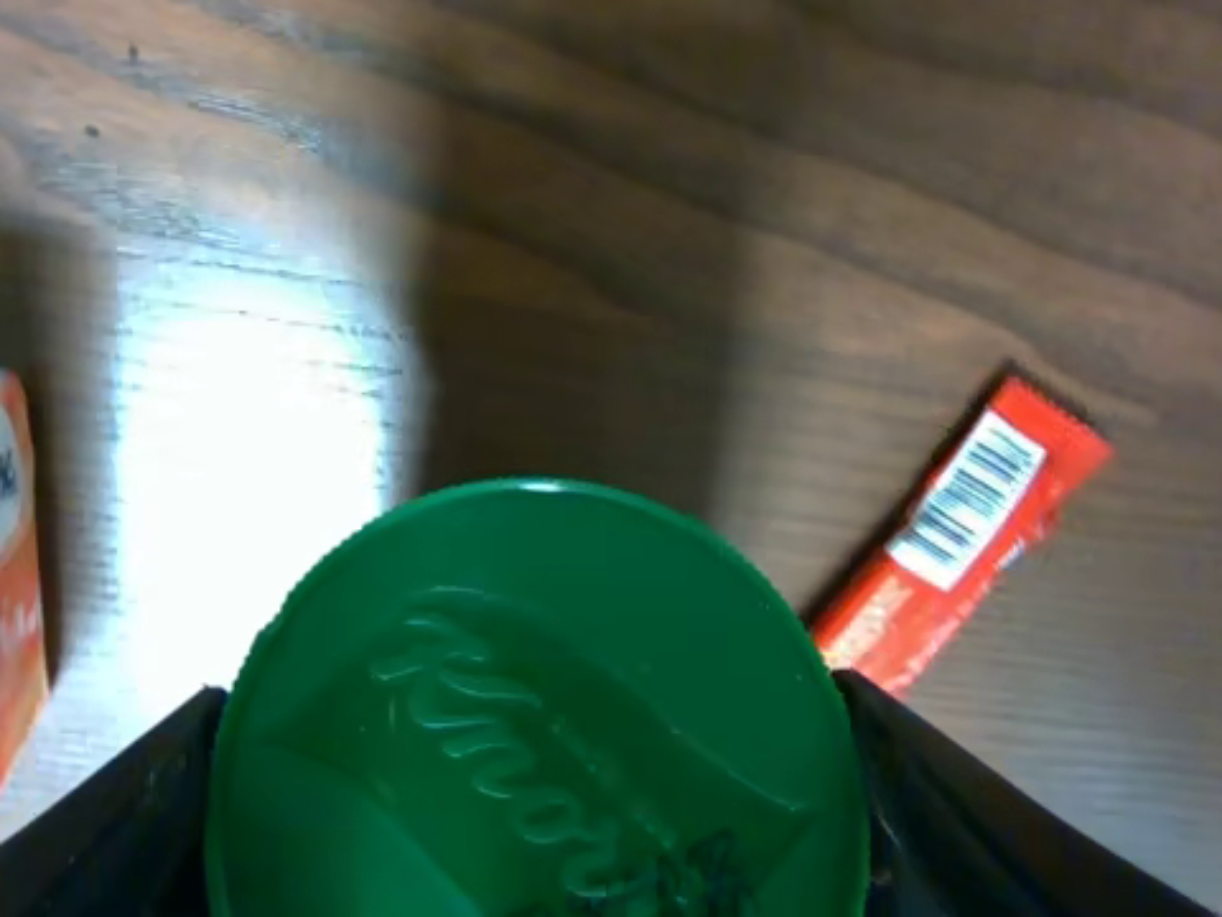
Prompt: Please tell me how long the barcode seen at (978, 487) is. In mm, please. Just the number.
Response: 33

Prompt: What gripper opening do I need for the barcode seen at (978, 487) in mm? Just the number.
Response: 15

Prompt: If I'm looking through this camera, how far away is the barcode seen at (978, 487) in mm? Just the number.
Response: 157

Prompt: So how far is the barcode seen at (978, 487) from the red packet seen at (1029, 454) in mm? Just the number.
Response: 12

